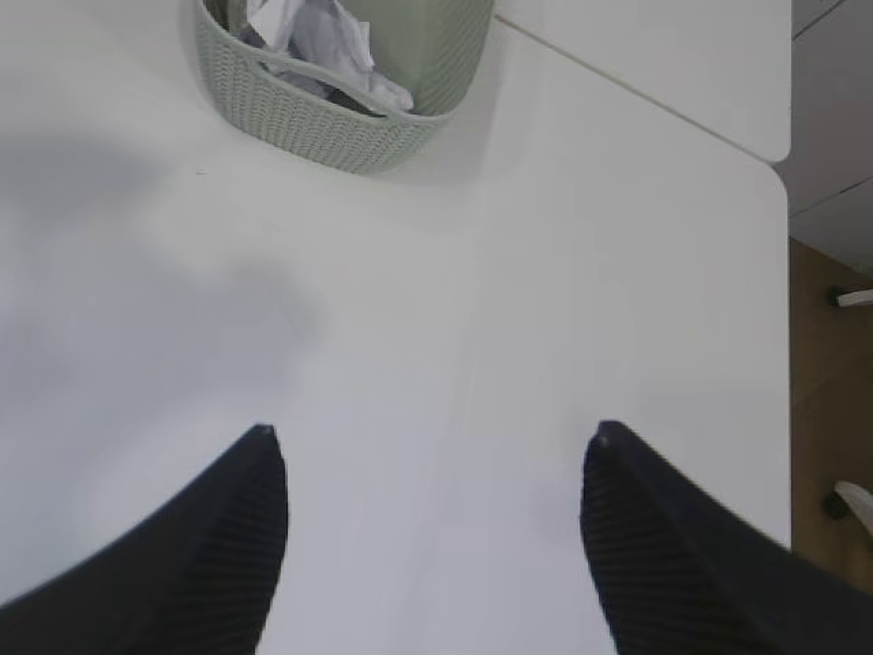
measured depth of the woven basket located at <428, 41> ... 18.8 in
